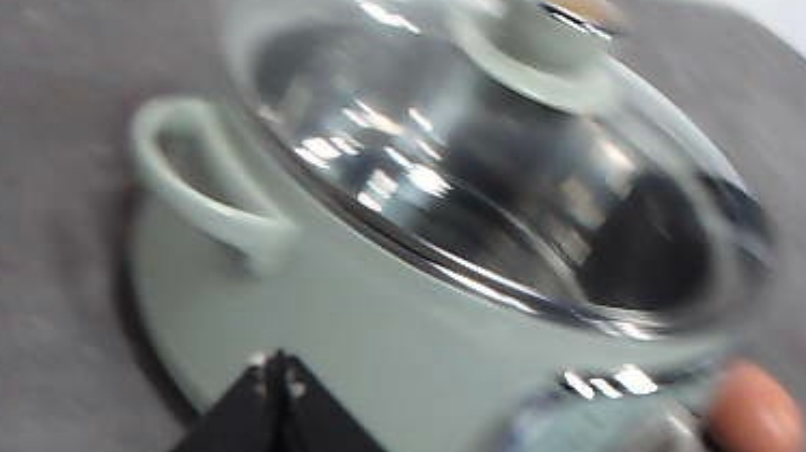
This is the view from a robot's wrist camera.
When the wrist drifts left in the image from above the lid at pixel <628, 212>, is it going away from or toward the egg at pixel <757, 422>?
away from
After the wrist spins the camera half a turn around its viewing axis, where would the egg at pixel <757, 422> be relative to the lid at pixel <628, 212>: left or right?
left
